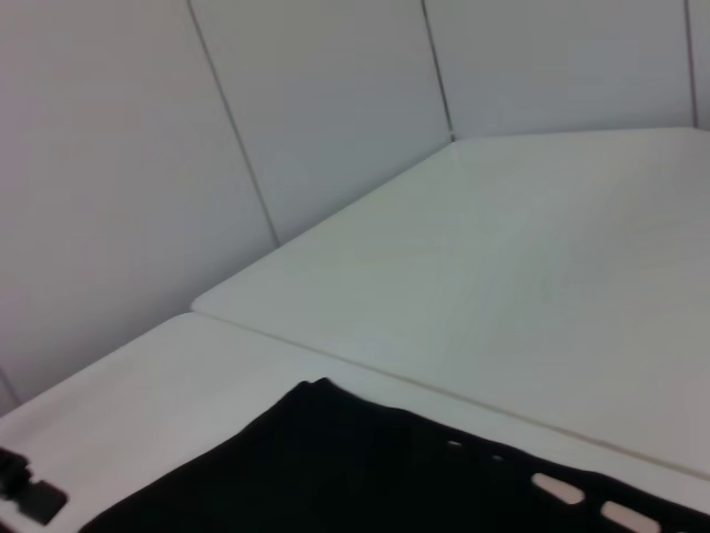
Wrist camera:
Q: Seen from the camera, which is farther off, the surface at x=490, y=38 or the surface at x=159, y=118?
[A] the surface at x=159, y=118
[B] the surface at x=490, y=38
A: [B]
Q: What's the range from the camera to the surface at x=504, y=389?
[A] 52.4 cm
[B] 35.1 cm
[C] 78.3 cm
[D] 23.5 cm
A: [A]
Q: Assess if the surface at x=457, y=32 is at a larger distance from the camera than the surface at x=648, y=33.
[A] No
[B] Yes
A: [B]
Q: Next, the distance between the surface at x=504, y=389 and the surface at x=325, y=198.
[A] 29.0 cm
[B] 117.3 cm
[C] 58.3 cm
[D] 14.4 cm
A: [C]
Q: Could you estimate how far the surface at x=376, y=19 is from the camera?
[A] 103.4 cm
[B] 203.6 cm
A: [A]
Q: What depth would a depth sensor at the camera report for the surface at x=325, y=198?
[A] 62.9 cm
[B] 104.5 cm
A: [B]
